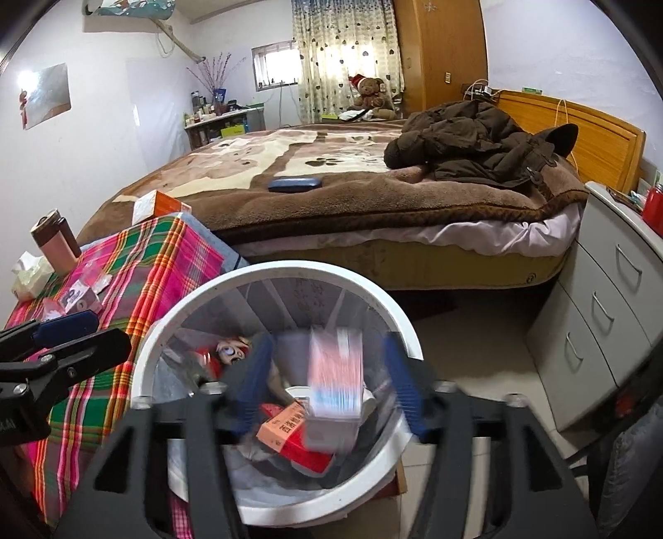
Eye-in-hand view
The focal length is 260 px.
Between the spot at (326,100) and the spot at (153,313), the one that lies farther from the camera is the spot at (326,100).
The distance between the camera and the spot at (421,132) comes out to 60.4 cm.
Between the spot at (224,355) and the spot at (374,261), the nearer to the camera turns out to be the spot at (224,355).
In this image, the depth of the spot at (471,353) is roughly 68.2 cm.
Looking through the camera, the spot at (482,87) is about 109.4 cm away.
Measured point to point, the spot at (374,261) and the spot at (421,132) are 40.9 cm apart.
